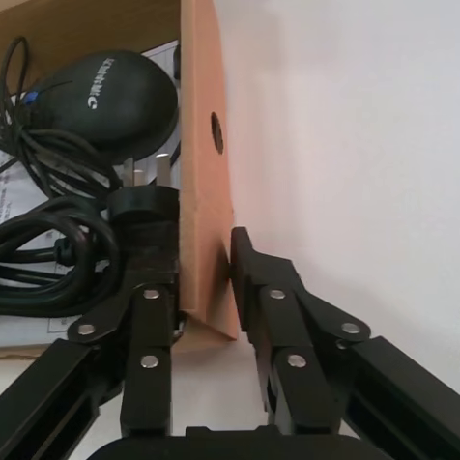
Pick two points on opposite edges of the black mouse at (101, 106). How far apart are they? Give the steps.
Actual size ≈ 5.0 cm
Edges: (87, 140), (126, 51)
Size in the image = √((126 - 87)² + (140 - 51)²) = 97 px
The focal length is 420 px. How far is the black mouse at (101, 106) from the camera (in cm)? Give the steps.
Distance = focal length × actual size / size in the image = 420 × 5.0 / 97 = 21.6 cm
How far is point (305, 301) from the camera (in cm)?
10.8
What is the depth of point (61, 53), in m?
0.261
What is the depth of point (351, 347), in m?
0.091
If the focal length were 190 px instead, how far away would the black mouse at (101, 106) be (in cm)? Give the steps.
Distance = focal length × actual size / size in the image = 190 × 5.0 / 97 = 9.8 cm
